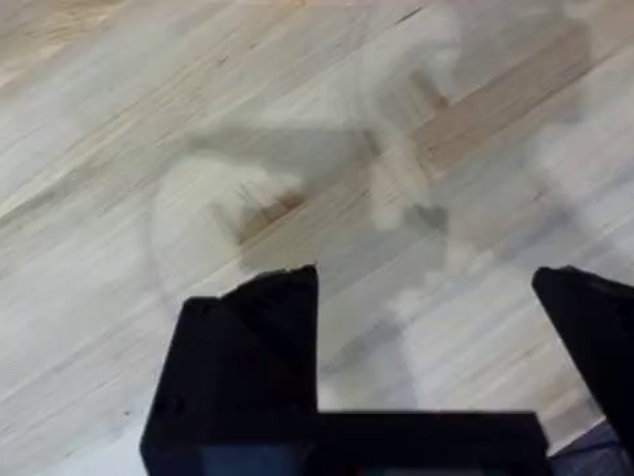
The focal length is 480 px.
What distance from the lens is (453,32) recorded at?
0.45 metres

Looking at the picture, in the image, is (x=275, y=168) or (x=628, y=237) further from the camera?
(x=628, y=237)

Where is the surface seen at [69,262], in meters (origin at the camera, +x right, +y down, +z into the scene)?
(-0.227, 0.022, 0.441)

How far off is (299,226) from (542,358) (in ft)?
0.92

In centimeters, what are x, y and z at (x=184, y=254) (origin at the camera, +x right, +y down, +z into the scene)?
(-12.4, 1.5, 44.8)

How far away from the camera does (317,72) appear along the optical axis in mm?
443

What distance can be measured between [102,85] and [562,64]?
0.43m

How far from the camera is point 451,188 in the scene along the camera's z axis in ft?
1.52

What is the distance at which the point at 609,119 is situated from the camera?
1.538 ft

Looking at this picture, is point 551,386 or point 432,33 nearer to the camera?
point 432,33

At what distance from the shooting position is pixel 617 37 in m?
0.46

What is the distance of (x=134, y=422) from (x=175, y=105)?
11.83 inches

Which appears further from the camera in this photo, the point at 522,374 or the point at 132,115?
the point at 522,374

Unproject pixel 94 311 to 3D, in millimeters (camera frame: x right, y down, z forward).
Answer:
(-207, 68, 446)

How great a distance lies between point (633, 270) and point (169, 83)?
48.5cm

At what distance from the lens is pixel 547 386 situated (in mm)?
489

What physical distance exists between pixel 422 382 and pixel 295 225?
0.20m

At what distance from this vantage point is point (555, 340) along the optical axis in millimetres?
485

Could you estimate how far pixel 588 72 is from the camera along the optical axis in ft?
1.52

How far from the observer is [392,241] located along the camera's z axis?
0.46 m

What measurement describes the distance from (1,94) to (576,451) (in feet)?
2.13
